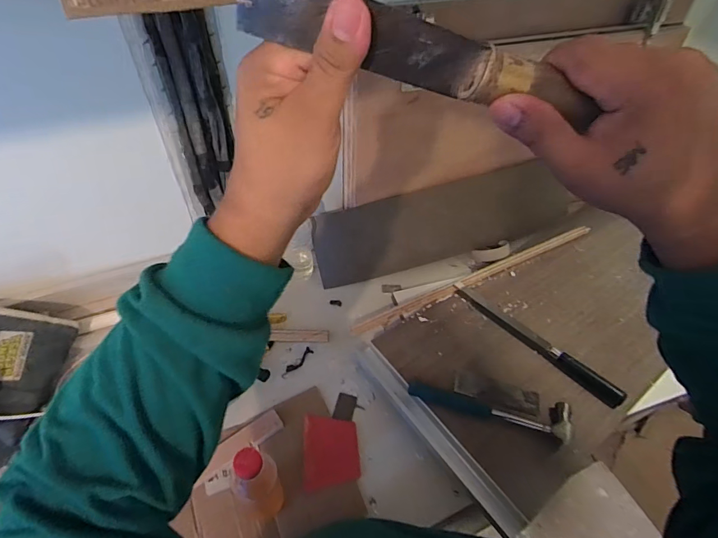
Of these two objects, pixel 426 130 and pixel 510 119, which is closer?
pixel 510 119

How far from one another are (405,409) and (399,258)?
326 millimetres

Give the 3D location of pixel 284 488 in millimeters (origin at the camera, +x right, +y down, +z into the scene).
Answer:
(-108, 319, 584)

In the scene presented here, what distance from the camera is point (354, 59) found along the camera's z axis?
0.198 m

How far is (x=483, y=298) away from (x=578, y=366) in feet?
0.634

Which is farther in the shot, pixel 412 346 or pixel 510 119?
pixel 412 346

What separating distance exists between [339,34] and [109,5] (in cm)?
10.0

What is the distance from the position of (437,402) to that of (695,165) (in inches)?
20.00

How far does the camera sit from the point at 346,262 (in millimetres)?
821

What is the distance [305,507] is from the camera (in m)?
0.572

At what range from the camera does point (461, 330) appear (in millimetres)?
726

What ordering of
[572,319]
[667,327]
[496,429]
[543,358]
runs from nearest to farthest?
[667,327] → [496,429] → [543,358] → [572,319]

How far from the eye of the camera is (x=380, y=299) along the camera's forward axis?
2.664 ft

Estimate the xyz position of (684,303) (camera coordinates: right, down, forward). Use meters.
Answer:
(0.214, 0.023, 0.265)

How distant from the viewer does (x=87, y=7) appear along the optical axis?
171 mm

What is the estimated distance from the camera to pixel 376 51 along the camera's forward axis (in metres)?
0.212

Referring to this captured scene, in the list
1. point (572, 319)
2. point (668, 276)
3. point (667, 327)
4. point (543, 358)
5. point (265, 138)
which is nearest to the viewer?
point (265, 138)

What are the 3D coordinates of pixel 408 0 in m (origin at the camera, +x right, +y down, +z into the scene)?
(0.075, -0.406, 0.610)

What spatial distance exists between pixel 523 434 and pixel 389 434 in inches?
7.91

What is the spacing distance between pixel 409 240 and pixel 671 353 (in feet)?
1.871

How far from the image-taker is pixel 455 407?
0.632 meters

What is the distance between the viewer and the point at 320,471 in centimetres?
60.2

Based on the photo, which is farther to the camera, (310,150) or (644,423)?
(644,423)
